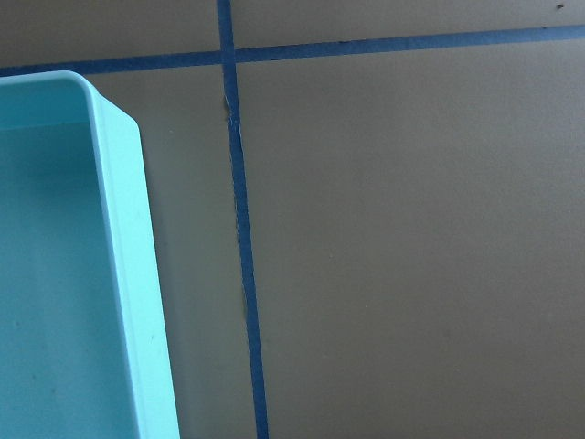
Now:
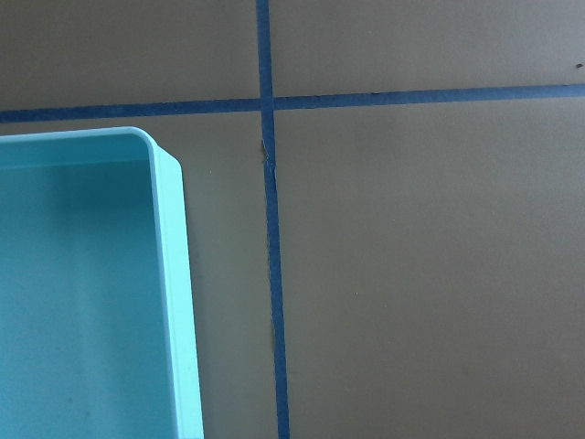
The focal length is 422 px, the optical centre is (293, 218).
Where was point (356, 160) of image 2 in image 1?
[325, 115]
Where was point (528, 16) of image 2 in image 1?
out of view
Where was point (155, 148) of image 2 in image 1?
[96, 96]
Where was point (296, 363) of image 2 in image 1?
[270, 331]
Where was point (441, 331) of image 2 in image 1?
[421, 293]
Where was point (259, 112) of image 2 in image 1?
[220, 66]
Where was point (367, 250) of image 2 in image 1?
[341, 210]
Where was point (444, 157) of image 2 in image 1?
[419, 109]
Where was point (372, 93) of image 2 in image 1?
[340, 42]
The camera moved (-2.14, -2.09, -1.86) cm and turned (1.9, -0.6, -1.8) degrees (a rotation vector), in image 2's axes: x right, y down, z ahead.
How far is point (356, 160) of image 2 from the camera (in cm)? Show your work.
Same point in image 1: (325, 115)
Lens distortion: small
With the camera's turn undone = (325, 115) rotated by (-1.9, 0.6, 1.8) degrees = (332, 131)
Parallax in y = 131 − 160 = -29 px
Pixels from centre = 131 − 218 = -87 px
Depth = (focal length × move down − pixels from centre × move ahead) ÷ parallax = (422 × (-2.09) − (-87) × (-1.86)) ÷ (-29) = (-881.98 − 161.82) ÷ (-29) = -1043.8 ÷ (-29) = 36.0 cm
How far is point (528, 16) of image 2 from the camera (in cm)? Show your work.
Same point in image 1: out of view, so can't triangulate
Depth ≈ 34.8 cm
